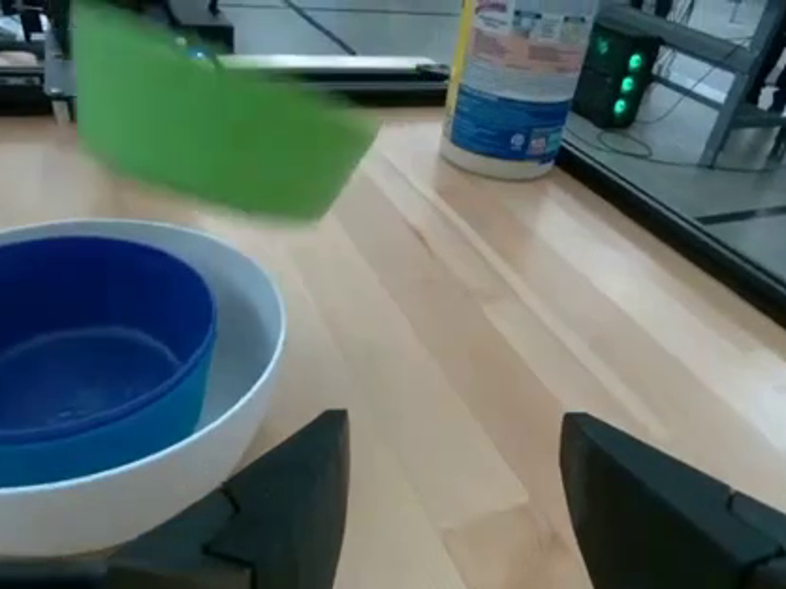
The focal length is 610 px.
Input: For this image, determine the depth of the blue bowl at x=38, y=349.
Output: About 10.9 inches.
Input: For this image, determine the depth of the green bowl at x=222, y=132.
Output: About 7.7 inches.
Input: For this image, determine the depth of the white bowl at x=76, y=516.
Output: About 7.2 inches.
Input: Looking at the image, is the green bowl at x=222, y=132 situated on the gripper's left or right?
Output: For the green bowl at x=222, y=132, it's left.
